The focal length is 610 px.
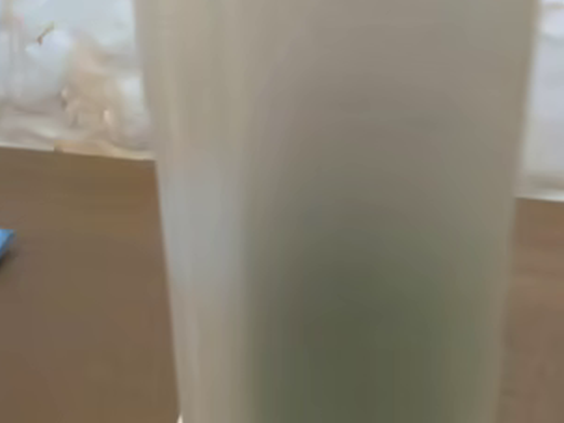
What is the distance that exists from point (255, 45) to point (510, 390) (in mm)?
283

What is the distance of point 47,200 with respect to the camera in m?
0.532

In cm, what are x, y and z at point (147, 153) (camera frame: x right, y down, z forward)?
(-12.9, -5.6, 60.2)

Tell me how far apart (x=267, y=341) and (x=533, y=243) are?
39.7 centimetres

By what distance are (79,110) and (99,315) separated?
0.311 meters

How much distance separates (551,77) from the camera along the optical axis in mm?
432

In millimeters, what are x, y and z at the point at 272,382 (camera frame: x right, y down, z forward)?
(-1, 15, 53)

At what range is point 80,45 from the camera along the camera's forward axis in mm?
586

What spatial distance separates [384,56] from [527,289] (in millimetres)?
351

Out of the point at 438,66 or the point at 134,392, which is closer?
the point at 438,66

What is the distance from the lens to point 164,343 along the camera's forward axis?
0.340m

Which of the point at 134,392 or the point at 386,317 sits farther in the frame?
the point at 134,392

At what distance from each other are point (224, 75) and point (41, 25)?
61.5 cm

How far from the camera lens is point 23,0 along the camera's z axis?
59.4cm

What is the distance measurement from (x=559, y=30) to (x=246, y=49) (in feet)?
1.439

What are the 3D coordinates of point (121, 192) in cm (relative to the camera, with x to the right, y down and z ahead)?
(-13.7, -1.6, 53.4)

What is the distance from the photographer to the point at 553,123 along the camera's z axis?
444 millimetres

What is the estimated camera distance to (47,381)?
1.045 feet

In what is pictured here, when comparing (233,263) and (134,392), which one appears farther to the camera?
(134,392)

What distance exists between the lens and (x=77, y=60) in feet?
1.952

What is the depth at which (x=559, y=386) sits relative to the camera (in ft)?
0.932
